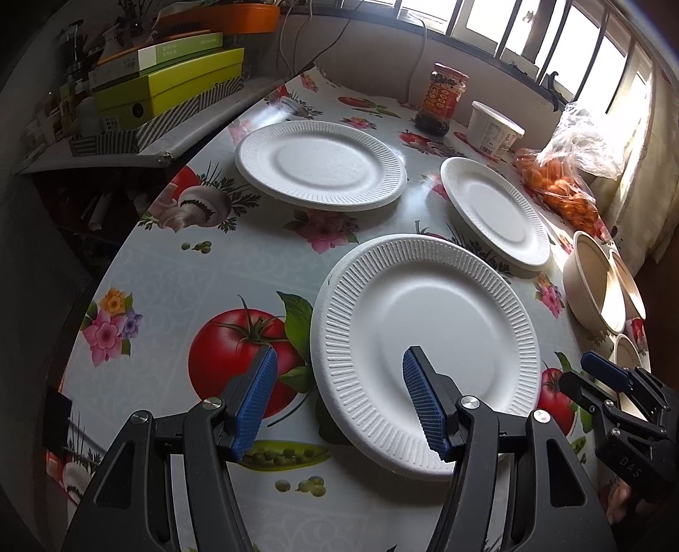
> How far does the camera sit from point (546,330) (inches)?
7.4 inches
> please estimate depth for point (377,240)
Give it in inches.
7.2 inches
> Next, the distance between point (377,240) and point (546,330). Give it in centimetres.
18.7 centimetres
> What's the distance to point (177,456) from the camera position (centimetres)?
9.7 centimetres
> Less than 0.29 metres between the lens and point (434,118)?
nope
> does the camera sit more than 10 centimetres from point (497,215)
yep
